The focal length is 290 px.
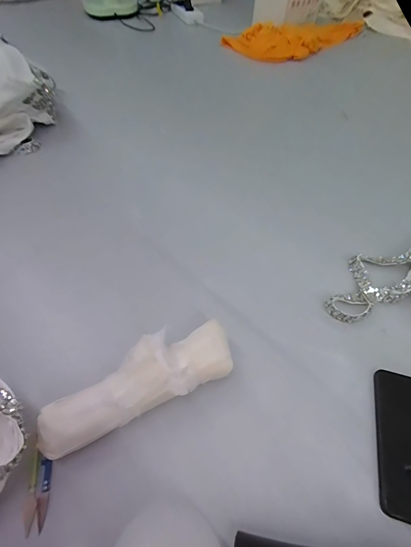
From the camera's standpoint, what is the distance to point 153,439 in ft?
1.180

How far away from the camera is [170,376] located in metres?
0.348

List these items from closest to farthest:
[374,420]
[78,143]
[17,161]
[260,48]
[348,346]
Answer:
[374,420]
[348,346]
[17,161]
[78,143]
[260,48]

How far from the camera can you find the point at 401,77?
3.091 feet

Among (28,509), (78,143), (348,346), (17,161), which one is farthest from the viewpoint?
(78,143)

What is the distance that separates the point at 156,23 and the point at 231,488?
169.9 cm

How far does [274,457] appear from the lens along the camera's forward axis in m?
0.346

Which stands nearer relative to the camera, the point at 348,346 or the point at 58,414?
the point at 58,414

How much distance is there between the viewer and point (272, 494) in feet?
1.065

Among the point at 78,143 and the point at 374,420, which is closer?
the point at 374,420

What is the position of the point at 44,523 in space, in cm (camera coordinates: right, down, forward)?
(-17.4, 27.1, 31.4)

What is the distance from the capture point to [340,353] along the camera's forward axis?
1.398 feet

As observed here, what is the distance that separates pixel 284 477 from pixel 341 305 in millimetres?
263

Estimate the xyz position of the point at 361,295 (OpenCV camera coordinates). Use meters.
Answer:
(0.254, 0.036, 0.471)

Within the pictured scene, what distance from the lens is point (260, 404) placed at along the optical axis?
386 millimetres

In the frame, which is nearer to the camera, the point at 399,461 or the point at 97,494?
the point at 97,494

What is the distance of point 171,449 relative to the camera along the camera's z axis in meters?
0.354

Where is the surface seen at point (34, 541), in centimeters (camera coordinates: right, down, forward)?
(-18.0, 28.3, 30.6)

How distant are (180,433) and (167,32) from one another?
1.639 meters

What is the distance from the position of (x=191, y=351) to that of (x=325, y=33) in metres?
1.375

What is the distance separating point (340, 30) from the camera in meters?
1.163

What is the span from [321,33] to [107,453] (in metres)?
1.495

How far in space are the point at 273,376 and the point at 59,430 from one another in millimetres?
273
